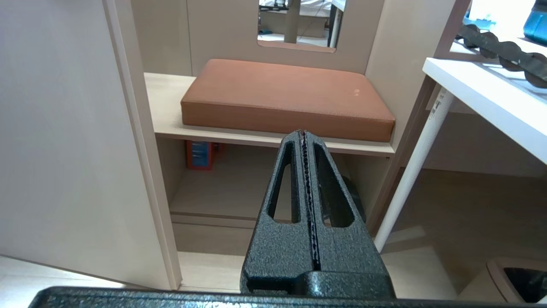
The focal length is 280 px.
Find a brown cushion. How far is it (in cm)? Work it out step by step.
Position in the image: (286, 96)
Opposite edges: (187, 90), (387, 107)
Size in pixels = sqrt((387 - 187)^2 + (107 - 90)^2) = 201 px
Physical size ≈ 68.1 cm
Distance = focal length * physical size / size in pixels = 280 * 68.1 / 201 = 94.9 cm
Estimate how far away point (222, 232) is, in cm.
109.3
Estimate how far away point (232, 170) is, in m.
1.284
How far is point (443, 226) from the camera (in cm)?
122.8
